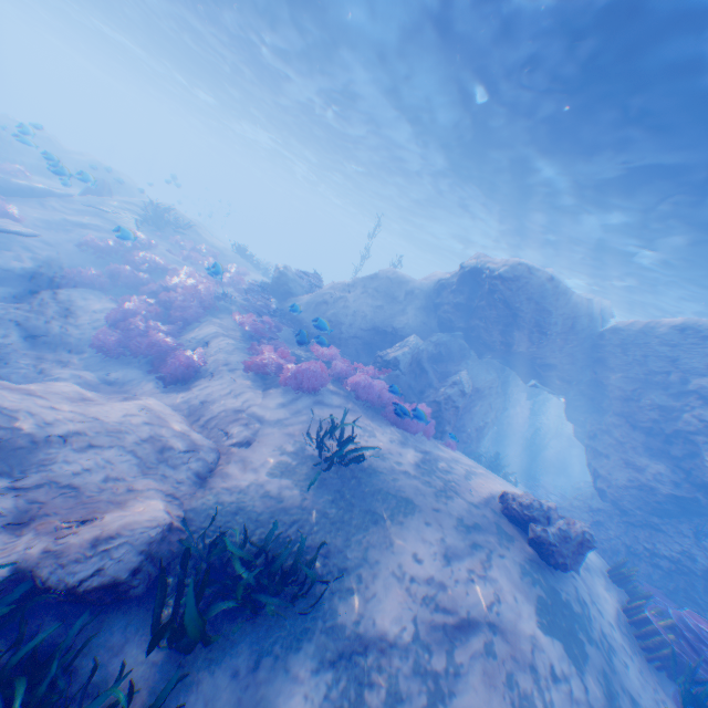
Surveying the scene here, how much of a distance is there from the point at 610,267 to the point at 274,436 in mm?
21602

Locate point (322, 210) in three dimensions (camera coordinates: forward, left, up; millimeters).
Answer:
(68562, 6106, 27746)

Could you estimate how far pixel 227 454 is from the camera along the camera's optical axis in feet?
24.2

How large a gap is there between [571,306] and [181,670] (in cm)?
1443

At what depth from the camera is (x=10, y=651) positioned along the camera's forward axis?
12.0 ft

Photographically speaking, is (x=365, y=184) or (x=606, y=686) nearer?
(x=606, y=686)

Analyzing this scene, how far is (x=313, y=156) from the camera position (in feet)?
109

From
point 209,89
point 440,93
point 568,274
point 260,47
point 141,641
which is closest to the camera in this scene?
point 141,641

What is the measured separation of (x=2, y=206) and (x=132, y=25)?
71.8 ft

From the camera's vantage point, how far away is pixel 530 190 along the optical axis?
667 inches

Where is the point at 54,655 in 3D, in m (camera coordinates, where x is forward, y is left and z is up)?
(3.58, 3.02, -3.05)

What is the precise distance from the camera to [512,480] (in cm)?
1438

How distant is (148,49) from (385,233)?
3321 cm

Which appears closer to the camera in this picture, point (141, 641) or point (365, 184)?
point (141, 641)

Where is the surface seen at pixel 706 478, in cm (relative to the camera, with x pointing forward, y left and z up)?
(1017, -1012, -358)

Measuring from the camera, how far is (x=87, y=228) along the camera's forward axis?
658 inches

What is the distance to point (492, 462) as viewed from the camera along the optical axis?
54.4 feet

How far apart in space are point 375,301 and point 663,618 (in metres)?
12.3

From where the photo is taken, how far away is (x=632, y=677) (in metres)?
6.56

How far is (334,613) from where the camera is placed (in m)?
5.02

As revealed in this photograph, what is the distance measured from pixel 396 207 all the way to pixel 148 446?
3304cm

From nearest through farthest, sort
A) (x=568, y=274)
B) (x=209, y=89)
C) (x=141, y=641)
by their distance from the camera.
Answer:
1. (x=141, y=641)
2. (x=568, y=274)
3. (x=209, y=89)

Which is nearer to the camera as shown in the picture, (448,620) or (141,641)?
(141,641)
